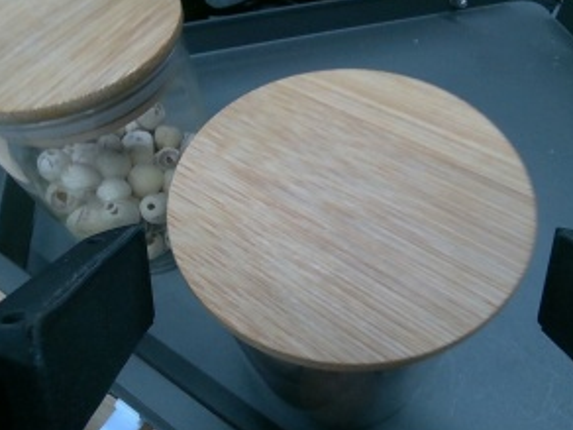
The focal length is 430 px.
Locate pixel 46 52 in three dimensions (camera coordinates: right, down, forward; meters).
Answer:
(-0.058, -0.040, 0.106)

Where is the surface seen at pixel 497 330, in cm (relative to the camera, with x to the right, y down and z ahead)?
(7.4, 4.0, 14.5)

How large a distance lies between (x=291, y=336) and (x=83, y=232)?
0.105 meters

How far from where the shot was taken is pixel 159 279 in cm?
16.6

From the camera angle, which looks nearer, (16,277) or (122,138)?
(122,138)

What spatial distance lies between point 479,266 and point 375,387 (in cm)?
3.3

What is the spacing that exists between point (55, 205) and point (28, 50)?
45mm

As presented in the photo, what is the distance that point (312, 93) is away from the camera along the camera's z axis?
94 millimetres

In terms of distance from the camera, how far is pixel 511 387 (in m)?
0.135

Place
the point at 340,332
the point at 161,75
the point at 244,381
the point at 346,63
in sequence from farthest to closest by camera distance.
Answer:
the point at 346,63 > the point at 244,381 > the point at 161,75 > the point at 340,332

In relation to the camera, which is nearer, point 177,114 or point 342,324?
point 342,324

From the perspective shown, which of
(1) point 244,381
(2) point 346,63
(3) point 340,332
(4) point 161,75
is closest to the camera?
(3) point 340,332

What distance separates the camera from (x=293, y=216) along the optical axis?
76 mm

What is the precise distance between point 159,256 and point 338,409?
88mm

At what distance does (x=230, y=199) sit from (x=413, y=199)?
0.033 m

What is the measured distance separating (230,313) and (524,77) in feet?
0.715

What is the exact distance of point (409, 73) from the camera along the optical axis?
0.223m

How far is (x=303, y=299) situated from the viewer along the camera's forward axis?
0.067 m

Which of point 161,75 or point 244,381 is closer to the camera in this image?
point 161,75

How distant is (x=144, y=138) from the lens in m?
0.118

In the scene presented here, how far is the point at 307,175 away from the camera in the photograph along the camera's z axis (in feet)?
0.265

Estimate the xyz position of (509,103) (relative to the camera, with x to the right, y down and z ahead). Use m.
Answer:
(0.111, -0.056, 0.206)

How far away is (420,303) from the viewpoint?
0.065 metres
